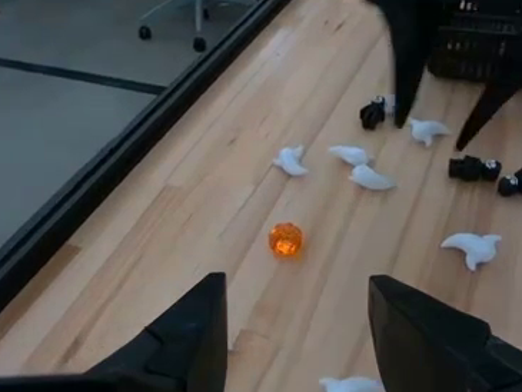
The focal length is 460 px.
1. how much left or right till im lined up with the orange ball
Left: 0.3 cm
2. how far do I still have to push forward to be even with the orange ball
18.5 cm
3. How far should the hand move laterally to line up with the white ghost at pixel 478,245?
Right: 11.4 cm
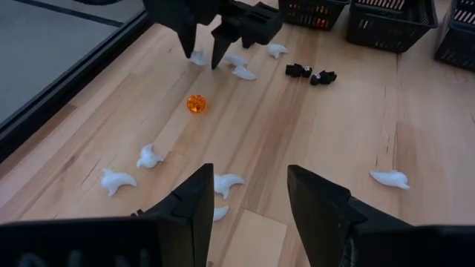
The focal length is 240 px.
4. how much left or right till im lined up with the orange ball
Left: 6.1 cm
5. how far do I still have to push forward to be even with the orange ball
18.8 cm
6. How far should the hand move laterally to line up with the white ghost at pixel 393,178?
Right: 14.3 cm
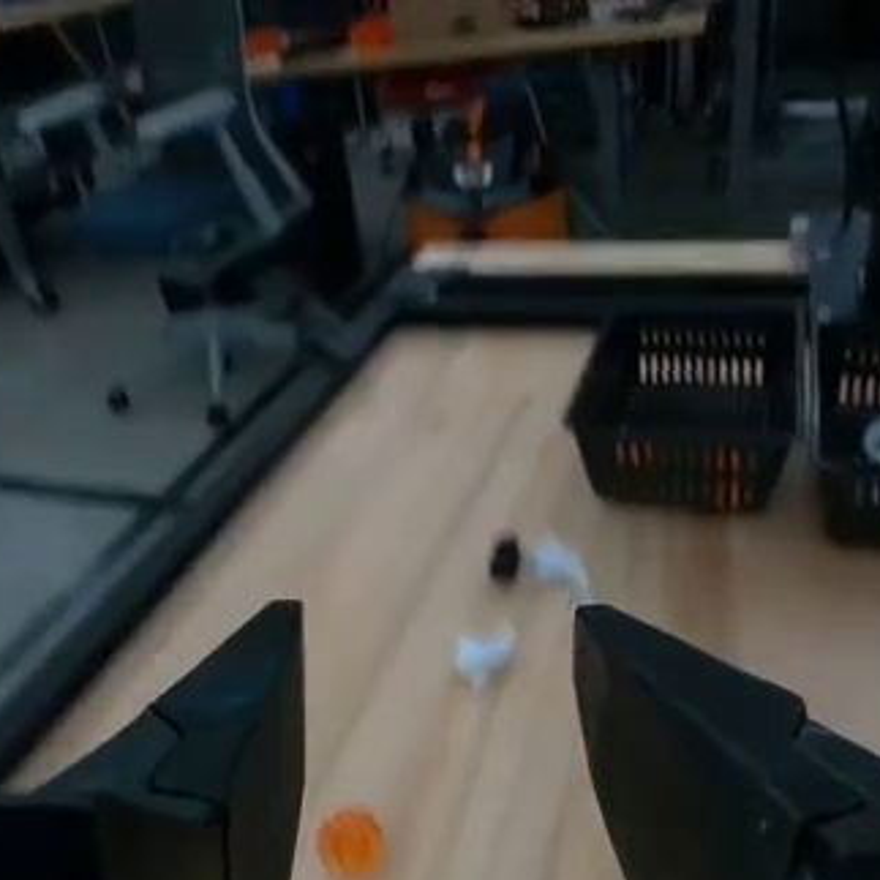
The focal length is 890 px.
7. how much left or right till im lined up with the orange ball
Left: 2.9 cm
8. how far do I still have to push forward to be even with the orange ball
15.8 cm
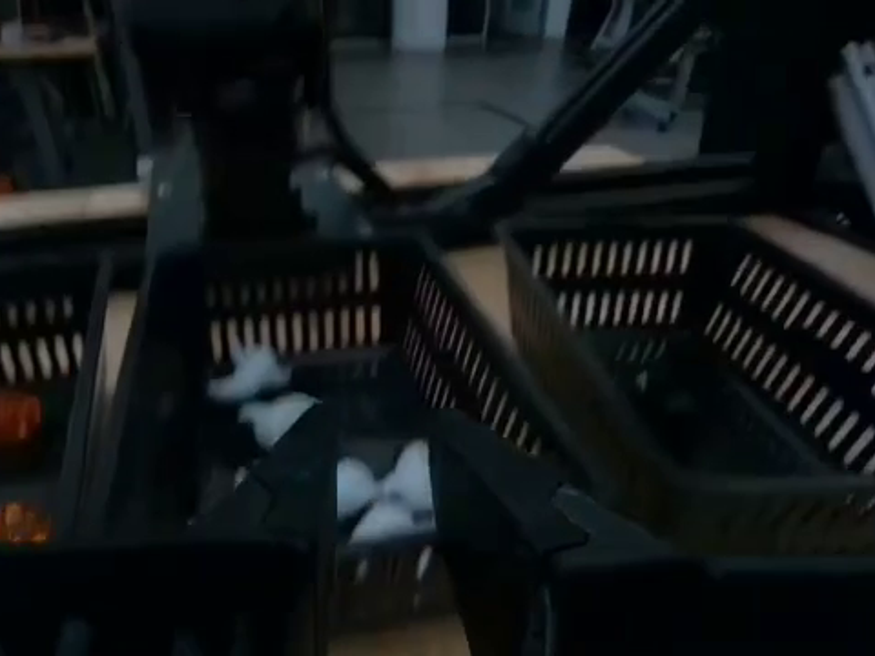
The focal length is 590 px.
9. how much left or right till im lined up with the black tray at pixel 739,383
Right: 14.7 cm
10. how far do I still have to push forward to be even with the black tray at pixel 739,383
12.3 cm
